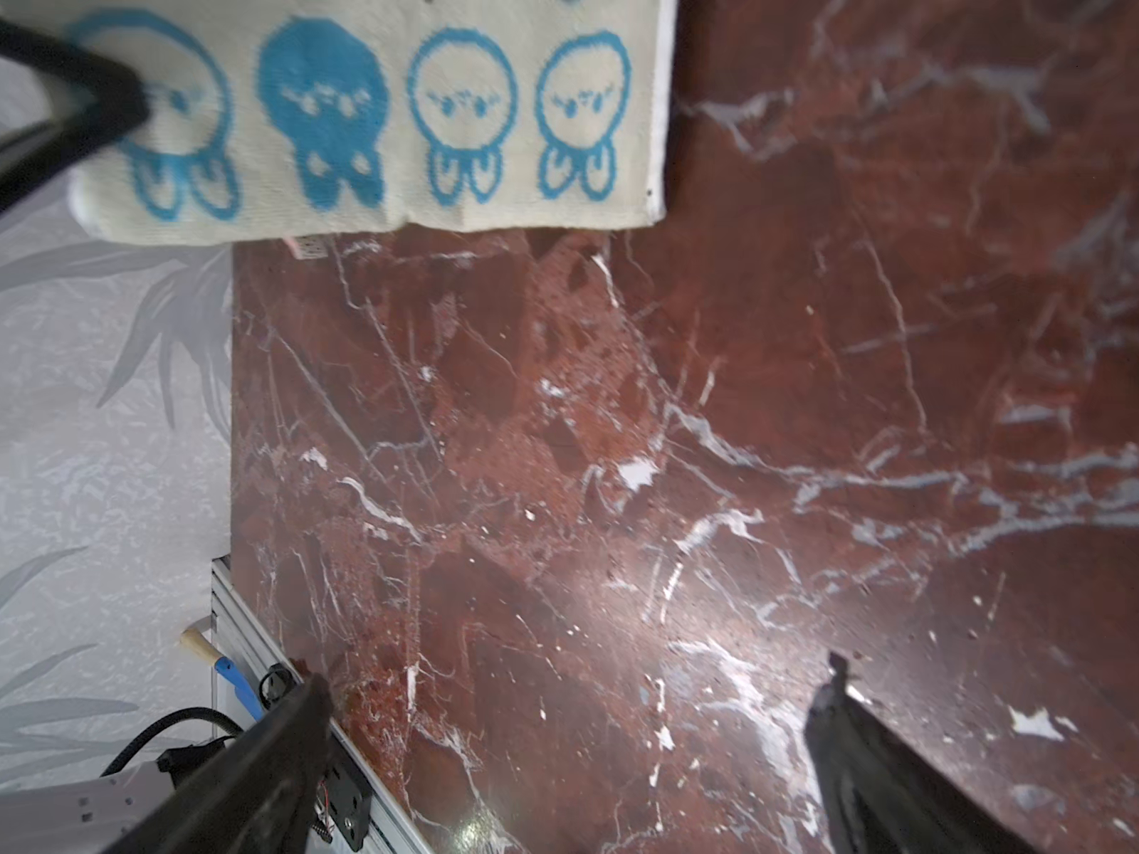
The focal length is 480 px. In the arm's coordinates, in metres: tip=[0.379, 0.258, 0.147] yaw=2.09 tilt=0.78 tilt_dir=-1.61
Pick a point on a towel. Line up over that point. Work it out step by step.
Towel: pixel (376, 125)
Where the gripper would land: (768, 535)
Gap right in the image: about -0.144 m
Gap up in the image: about 0.165 m
Image right, in the arm's axes = (cos(yaw), sin(yaw)) = (cos(2.09), sin(2.09)) = (-0.496, 0.868)
Image up, in the arm's axes = (-sin(yaw), cos(yaw)) = (-0.868, -0.496)
Move = gap right * image right + gap up * image up = -0.144 * (-0.496, 0.868) + 0.165 * (-0.868, -0.496) = (-0.072, -0.207) m
Target = tip + move = (0.379, 0.258) + (-0.072, -0.207) = (0.307, 0.051) m
Distance to move = sqrt((-0.072)^2 + (-0.207)^2) = 0.219 m
Lined up to begin with (within 0.02 m)? 0.219 >= 0.02, so no
